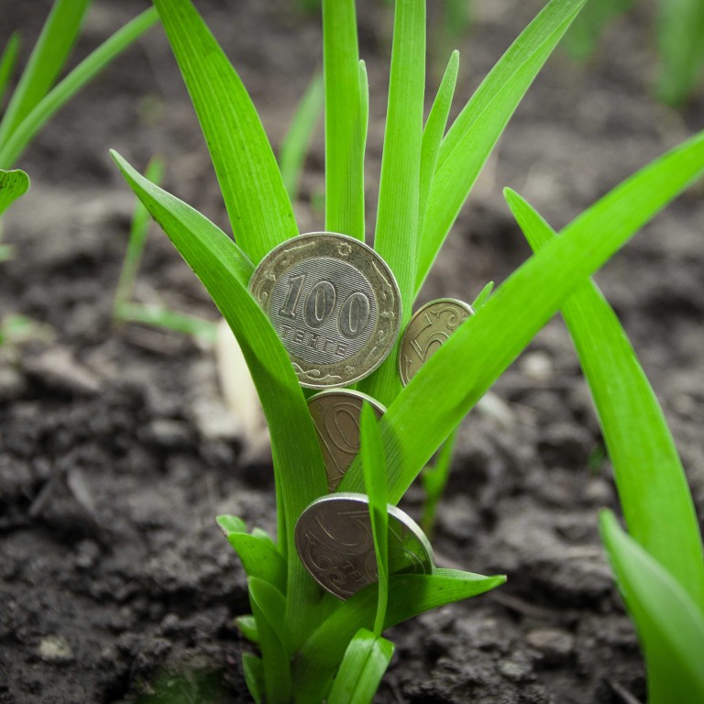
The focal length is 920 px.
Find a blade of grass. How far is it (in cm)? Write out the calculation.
Position in the image: (261, 366)
Edge pixels: (115, 152), (318, 610)
Size in the image = sqrt((318 - 115)^2 + (610 - 152)^2) = 501 px
True size ≈ 7.6 cm
Distance = focal length * true size / size in the image = 920 * 7.6 / 501 = 14.0 cm
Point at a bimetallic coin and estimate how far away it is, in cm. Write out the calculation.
Position in the image: (329, 307)
Edge pixels: (291, 239), (367, 375)
Size in the image = sqrt((367 - 291)^2 + (375 - 239)^2) = 156 px
True size ≈ 2.5 cm
Distance = focal length * true size / size in the image = 920 * 2.5 / 156 = 14.7 cm
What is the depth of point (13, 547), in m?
0.19
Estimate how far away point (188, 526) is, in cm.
20.0
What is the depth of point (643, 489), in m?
0.13
